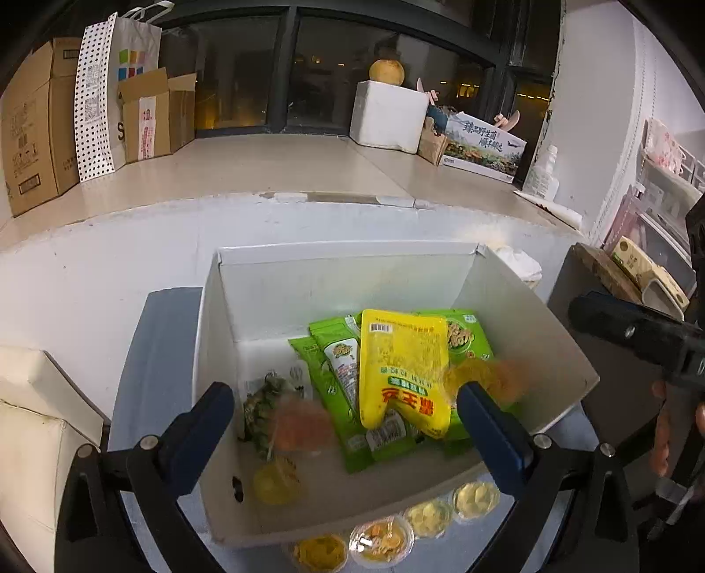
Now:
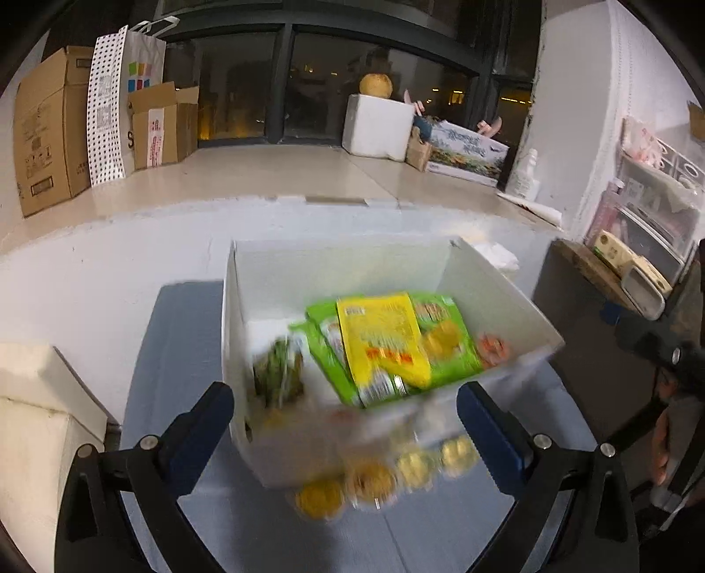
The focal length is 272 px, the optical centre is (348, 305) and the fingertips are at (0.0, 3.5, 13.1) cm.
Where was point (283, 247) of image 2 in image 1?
[279, 258]
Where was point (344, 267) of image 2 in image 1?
[351, 279]
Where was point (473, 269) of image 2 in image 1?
[500, 283]
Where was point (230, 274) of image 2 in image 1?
[213, 291]
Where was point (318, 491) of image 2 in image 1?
[319, 546]
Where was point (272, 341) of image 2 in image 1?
[267, 368]
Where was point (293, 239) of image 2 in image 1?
[290, 248]
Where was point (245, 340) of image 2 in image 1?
[236, 366]
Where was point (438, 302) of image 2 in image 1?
[459, 320]
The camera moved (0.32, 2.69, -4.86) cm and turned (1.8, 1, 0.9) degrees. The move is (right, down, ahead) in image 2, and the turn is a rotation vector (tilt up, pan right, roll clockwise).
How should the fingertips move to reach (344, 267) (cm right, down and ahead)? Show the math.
In image 1: (351, 279)
Lens distortion: small
With the camera's turn undone = (351, 279) rotated by (-1.8, -1, -0.9) degrees = (346, 288)
Shift in y = 288 - 267 = 21 px
Pixels from centre = 288 - 305 = -17 px
Depth = (focal length * move down - pixels from centre * move ahead) / shift = (272 * 2.69 - (-17) * (-4.86)) / 21 = (731.68 - 82.62) / 21 = 649.06 / 21 = 30.9 cm
Right of the camera = (x - centre x) * depth / focal length = (344 - 348) * 30.9 / 272 = -0.5 cm
Down from the camera = (y - centre y) * depth / focal length = (267 - 305) * 30.9 / 272 = -4.3 cm
Offset = (right, down, depth) - fingertips = (-0.5, -4.3, 30.9) - (0.0, 3.5, 13.1) = (-0.5, -7.8, 17.8) cm
Would the fingertips close on that exact spot? no
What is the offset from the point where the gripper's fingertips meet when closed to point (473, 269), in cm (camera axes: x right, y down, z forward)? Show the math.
In image 1: (500, 283)
Lens distortion: too large to triangulate
Depth ~ 31.8 cm
Right of the camera ~ 16.0 cm
Down from the camera ~ -4.7 cm
Offset = (right, down, depth) - fingertips = (16.0, -4.7, 31.8) - (0.0, 3.5, 13.1) = (16.0, -8.2, 18.7) cm
Would the fingertips close on that exact spot? no
